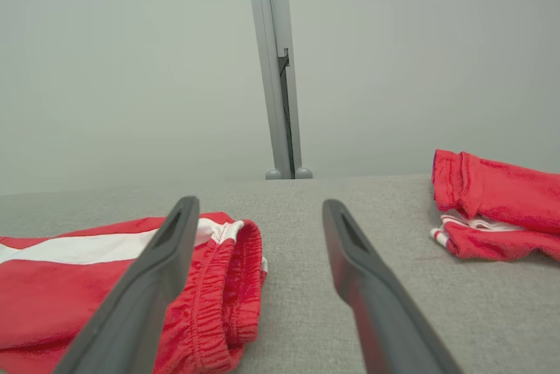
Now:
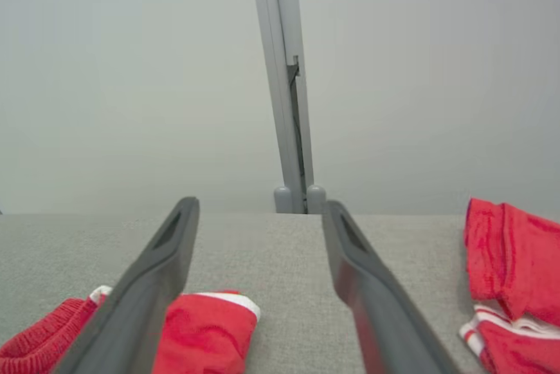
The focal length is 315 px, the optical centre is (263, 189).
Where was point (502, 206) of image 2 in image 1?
[460, 154]
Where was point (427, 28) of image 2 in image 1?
[398, 24]
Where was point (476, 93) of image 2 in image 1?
[440, 81]
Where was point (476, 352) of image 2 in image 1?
[443, 243]
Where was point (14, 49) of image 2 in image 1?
[18, 42]
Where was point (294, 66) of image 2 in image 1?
[284, 58]
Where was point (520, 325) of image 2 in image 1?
[476, 224]
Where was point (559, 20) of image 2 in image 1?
[505, 18]
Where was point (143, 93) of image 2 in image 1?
[143, 84]
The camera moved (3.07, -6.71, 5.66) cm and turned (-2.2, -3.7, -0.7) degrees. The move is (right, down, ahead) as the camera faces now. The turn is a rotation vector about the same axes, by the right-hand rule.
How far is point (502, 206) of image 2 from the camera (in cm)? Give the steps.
Same point in image 1: (460, 154)
Lens distortion: small
Corrected for the turn = (460, 154) rotated by (2.2, 3.7, 0.7) degrees = (491, 143)
Disparity in y = 143 - 206 = -63 px
Pixels from centre = 143 - 189 = -46 px
Depth = (focal length · move down - pixels from centre · move ahead) / disparity = (315 · (-6.71) - (-46) · 5.66) / (-63) = (-2113.65 - (-260.36)) / (-63) = -1853.29 / (-63) = 29.4 cm
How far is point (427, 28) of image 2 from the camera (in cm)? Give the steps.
Same point in image 1: (398, 24)
Lens distortion: small
Corrected for the turn = (398, 24) rotated by (2.2, 3.7, 0.7) degrees = (428, 5)
Disparity in y = 5 - 28 = -23 px
Pixels from centre = 5 - 189 = -184 px
Depth = (focal length · move down - pixels from centre · move ahead) / disparity = (315 · (-6.71) - (-184) · 5.66) / (-23) = (-2113.65 - (-1041.44)) / (-23) = -1072.21 / (-23) = 46.6 cm
